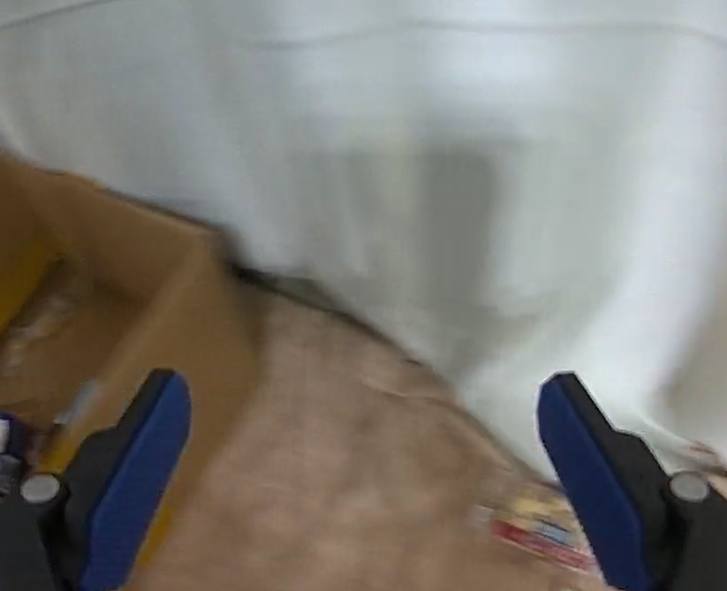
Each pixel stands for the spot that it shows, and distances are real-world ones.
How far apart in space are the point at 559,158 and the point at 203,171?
0.176m

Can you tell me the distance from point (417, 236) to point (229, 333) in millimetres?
144

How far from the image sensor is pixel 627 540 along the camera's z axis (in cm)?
7.0

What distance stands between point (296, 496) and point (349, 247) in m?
0.185

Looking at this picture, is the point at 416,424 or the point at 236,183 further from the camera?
the point at 416,424

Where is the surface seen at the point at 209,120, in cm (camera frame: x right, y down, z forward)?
(-7.2, -8.0, 23.5)

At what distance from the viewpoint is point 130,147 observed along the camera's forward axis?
0.862 ft

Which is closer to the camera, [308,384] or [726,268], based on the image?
[726,268]

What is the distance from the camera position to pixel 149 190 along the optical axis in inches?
11.63

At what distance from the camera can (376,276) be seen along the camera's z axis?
0.279 metres

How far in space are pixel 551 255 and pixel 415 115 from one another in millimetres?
100

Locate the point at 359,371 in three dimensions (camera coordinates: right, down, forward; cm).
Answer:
(-0.2, 5.3, 37.5)

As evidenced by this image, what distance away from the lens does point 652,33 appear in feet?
0.490

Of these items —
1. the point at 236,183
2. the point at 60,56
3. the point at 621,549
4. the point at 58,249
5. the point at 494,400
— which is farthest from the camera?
the point at 58,249

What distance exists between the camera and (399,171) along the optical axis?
0.220 m

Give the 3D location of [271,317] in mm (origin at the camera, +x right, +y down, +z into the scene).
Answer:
(-73, 18, 432)

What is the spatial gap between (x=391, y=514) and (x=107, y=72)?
30.7 cm

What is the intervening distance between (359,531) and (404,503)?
0.035m

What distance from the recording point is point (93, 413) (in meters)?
0.233

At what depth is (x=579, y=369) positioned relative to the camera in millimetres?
327

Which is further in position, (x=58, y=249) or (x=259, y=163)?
(x=58, y=249)

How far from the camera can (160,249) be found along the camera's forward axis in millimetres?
315

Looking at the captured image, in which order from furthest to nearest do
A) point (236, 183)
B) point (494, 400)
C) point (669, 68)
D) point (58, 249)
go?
point (58, 249), point (494, 400), point (236, 183), point (669, 68)
